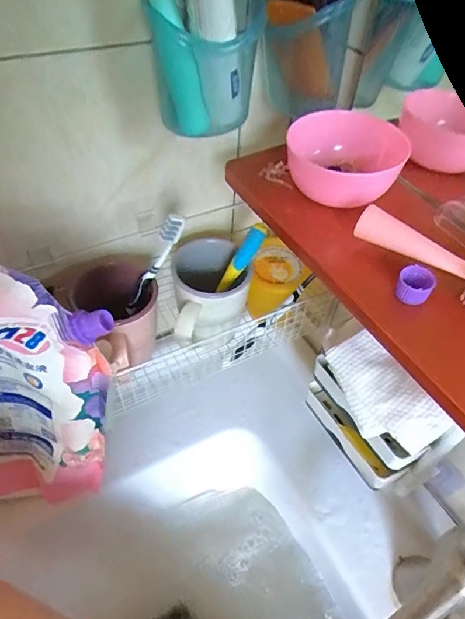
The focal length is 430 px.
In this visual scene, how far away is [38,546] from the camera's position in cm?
44.4

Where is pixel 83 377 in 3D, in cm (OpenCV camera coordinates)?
(-11.5, 5.2, 33.0)

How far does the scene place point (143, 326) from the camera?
423 millimetres

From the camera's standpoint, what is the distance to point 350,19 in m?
0.333

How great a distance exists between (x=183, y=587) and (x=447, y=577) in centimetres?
28.5

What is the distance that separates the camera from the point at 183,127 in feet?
1.144

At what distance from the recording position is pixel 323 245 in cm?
31.4

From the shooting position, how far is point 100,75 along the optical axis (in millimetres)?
343

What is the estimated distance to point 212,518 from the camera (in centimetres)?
51.0

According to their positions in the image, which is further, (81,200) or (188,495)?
(188,495)

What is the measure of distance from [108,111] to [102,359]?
0.202m

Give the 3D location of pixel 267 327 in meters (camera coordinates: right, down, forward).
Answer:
(0.038, 0.020, 0.470)

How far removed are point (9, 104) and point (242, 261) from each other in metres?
0.231

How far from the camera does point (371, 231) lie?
0.281 m

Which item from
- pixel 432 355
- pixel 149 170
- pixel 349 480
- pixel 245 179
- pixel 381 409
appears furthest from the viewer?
pixel 349 480

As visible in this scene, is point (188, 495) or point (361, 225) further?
point (188, 495)

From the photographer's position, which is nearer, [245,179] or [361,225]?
[361,225]

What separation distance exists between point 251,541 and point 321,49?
49.0 centimetres

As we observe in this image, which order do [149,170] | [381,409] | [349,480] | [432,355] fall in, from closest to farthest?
[432,355] → [381,409] → [149,170] → [349,480]

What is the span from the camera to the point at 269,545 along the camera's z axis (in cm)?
48.5

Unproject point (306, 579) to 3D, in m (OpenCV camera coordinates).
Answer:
(0.082, 0.299, 0.460)

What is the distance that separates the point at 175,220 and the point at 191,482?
12.58 inches

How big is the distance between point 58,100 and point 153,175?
0.345 feet
